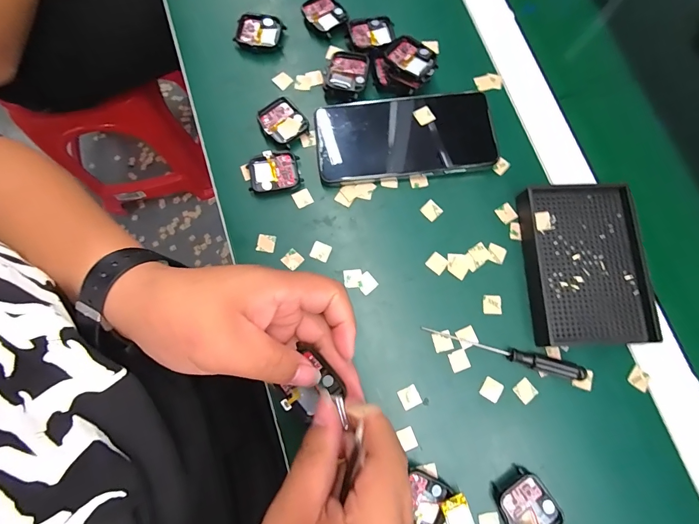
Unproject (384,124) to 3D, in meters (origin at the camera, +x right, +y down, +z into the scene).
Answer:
(0.032, -0.128, 0.341)

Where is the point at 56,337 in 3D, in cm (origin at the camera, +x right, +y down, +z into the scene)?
(-15.7, 4.0, 19.9)

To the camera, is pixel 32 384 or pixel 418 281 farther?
pixel 418 281

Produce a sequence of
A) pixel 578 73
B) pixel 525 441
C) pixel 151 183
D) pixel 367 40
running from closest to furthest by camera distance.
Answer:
pixel 525 441
pixel 367 40
pixel 578 73
pixel 151 183

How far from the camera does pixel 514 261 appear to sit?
32.3 centimetres

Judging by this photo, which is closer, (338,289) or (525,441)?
(338,289)

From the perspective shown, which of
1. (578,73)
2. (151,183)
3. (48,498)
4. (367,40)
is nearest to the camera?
(48,498)

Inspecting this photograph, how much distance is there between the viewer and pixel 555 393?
30.1cm

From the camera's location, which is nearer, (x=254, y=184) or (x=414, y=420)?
(x=414, y=420)

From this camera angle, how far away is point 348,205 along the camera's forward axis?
13.17 inches

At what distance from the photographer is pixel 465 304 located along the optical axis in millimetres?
316

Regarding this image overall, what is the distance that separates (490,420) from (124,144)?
1.220 meters

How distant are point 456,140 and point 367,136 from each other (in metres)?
0.100

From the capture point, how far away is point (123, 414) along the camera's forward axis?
0.230 m

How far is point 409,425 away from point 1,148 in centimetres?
37.8

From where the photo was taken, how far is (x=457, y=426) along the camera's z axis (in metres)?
0.298

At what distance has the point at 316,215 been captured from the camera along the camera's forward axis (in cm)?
33.3

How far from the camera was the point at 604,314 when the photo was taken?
301 millimetres

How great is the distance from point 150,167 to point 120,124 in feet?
1.130

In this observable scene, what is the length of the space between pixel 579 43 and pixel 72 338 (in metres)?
1.010

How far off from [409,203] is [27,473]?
30.6cm

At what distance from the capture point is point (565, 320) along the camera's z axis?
0.986 ft

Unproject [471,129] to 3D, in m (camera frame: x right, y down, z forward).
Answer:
(0.123, -0.133, 0.366)
